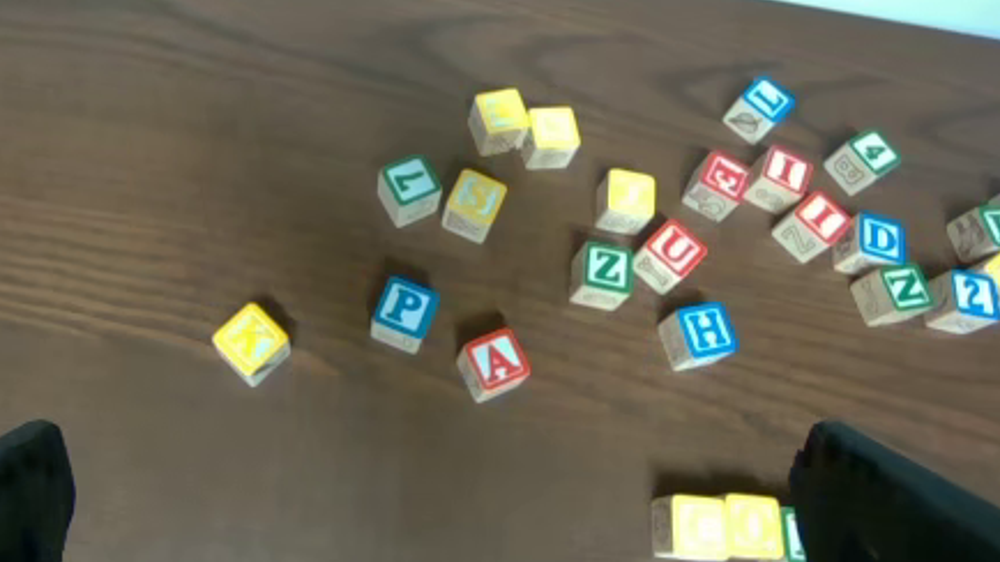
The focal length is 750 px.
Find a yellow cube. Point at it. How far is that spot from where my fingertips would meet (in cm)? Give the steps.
Where the fingertips would meet: pixel (419, 465), depth ≈ 9.5 cm
Yellow cube: pixel (752, 512), depth ≈ 39.5 cm
Forward = object depth − fingertip depth = 39.5 − 9.5 = 30.0 cm
Right of the fingertips ≈ 17.4 cm
Down from the fingertips ≈ 13.2 cm
Total distance = √(forward² + right² + down²) = √(30.0² + 17.4² + 13.2²) = 37.1 cm
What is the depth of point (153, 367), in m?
0.424
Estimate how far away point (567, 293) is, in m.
0.472
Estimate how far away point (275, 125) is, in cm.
50.3
